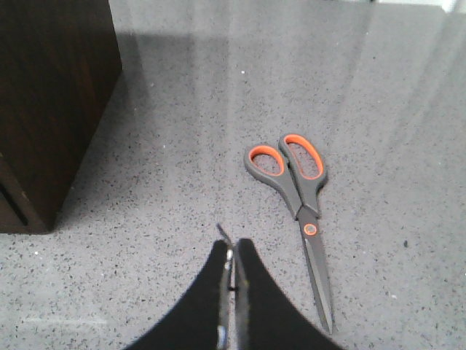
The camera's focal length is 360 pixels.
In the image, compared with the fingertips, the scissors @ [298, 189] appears higher.
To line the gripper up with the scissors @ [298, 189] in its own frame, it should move 0.061 metres to the right and 0.065 metres down.
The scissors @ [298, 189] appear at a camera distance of 0.333 metres.
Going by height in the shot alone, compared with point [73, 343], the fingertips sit higher.
